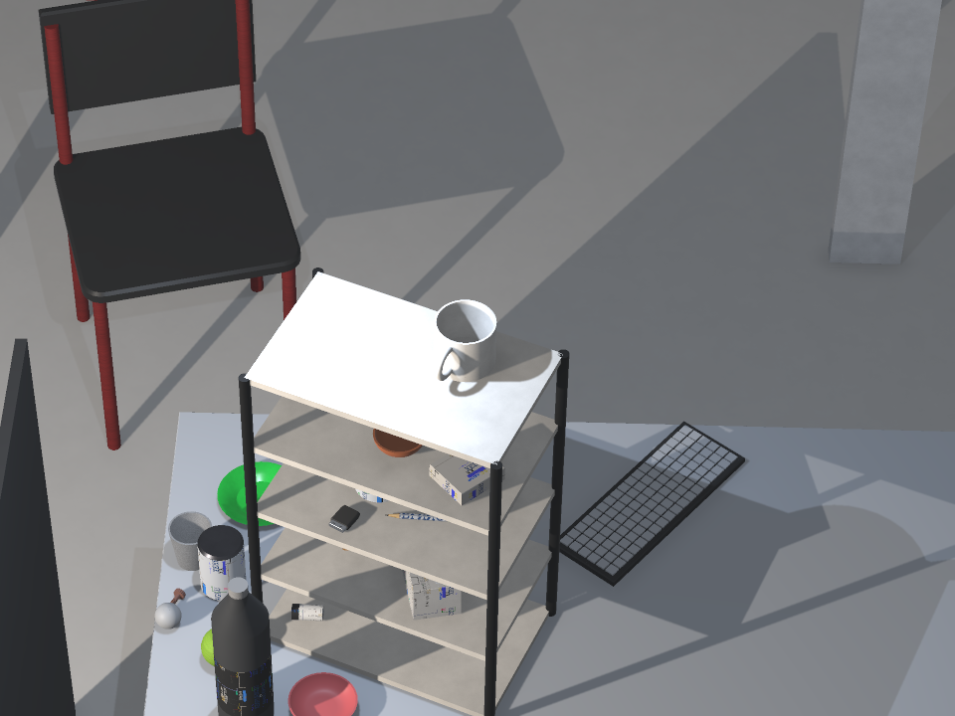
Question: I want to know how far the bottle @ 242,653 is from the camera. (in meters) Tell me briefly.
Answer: From the lens, the bottle @ 242,653 is about 4.73 m away.

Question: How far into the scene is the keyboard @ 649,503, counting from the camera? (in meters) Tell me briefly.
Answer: The depth at the keyboard @ 649,503 is 5.19 m.

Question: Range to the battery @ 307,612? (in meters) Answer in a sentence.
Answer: As far as I can tell, the battery @ 307,612 is 5.00 m from the camera.

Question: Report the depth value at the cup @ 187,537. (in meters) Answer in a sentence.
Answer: The photo places the cup @ 187,537 at a depth of 5.12 m.

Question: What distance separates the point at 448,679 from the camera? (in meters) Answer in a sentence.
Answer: The point at 448,679 lies at roughly 4.94 m from the camera.

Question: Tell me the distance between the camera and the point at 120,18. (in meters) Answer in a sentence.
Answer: The distance from the camera to the point at 120,18 is 6.15 m.

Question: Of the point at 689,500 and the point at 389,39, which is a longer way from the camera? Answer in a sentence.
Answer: Between the point at 689,500 and the point at 389,39, the greater distance from the camera belongs to the point at 389,39.

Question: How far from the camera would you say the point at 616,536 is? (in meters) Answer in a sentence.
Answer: The camera sees the point at 616,536 at a depth of 5.14 m.

